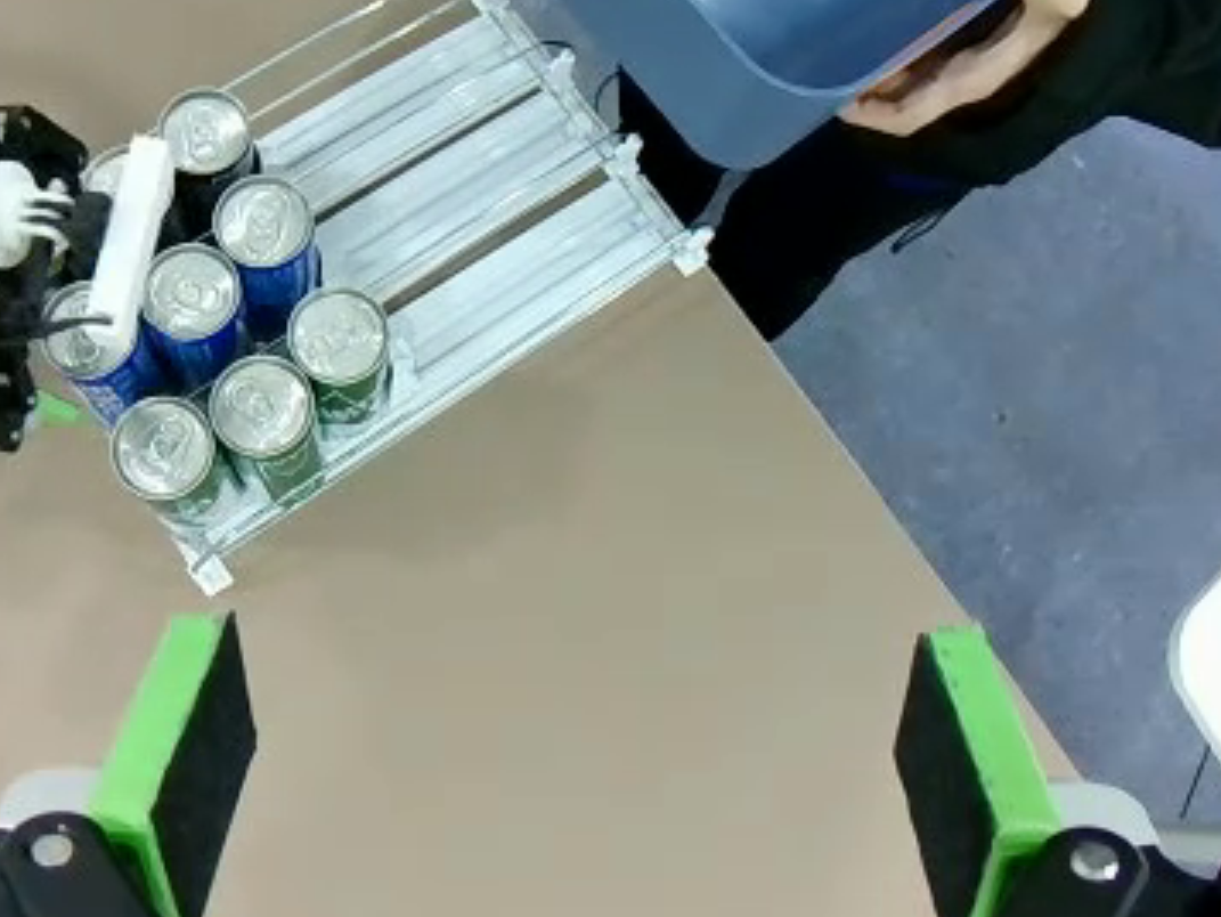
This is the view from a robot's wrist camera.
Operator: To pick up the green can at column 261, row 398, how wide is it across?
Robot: 1.9 inches
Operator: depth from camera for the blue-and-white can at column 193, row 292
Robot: 23.8 inches
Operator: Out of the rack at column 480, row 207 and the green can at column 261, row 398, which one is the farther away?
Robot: the rack
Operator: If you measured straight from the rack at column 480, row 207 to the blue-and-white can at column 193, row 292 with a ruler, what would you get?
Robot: 9.3 inches
